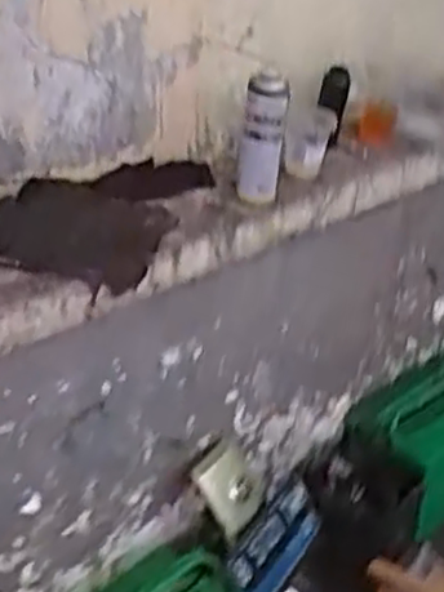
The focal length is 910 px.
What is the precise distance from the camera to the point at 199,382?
5.065 ft

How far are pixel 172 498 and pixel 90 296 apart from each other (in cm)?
50.5

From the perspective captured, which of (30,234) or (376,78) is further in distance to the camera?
(376,78)

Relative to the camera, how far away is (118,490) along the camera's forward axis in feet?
4.964

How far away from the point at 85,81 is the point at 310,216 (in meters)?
0.420

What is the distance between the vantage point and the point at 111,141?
145.9 centimetres

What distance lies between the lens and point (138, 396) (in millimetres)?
1461

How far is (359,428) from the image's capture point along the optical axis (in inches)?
73.03

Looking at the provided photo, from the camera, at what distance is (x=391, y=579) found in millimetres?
1566

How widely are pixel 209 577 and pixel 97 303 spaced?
1.668 feet

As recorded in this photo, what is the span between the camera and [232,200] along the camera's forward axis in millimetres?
1472

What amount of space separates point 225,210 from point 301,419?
0.545 meters

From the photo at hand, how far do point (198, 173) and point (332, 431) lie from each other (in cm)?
64.8

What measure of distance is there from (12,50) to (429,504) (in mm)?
1300

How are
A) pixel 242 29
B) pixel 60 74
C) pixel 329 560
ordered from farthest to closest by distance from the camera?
pixel 329 560, pixel 242 29, pixel 60 74

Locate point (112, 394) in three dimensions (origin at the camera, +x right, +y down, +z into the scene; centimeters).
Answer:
(-16.6, 15.0, 141.7)

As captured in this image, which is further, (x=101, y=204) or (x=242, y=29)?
(x=242, y=29)

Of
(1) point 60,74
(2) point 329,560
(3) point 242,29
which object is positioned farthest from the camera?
(2) point 329,560

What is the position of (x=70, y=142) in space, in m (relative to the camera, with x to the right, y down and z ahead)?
(-0.231, -0.236, 1.398)

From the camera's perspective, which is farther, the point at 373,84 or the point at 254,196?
the point at 373,84

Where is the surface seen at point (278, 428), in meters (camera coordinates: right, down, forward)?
(0.109, 0.255, 1.756)

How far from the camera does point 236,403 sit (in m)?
1.637

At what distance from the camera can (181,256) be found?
1342 mm
